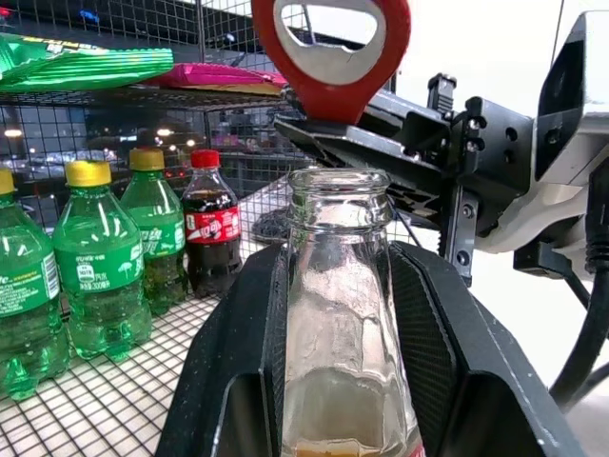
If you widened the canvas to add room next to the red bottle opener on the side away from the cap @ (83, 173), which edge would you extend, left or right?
right
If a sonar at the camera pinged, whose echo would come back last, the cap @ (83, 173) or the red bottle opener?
the cap
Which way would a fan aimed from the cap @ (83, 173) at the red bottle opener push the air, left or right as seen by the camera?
right
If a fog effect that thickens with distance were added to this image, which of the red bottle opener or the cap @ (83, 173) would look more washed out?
the cap
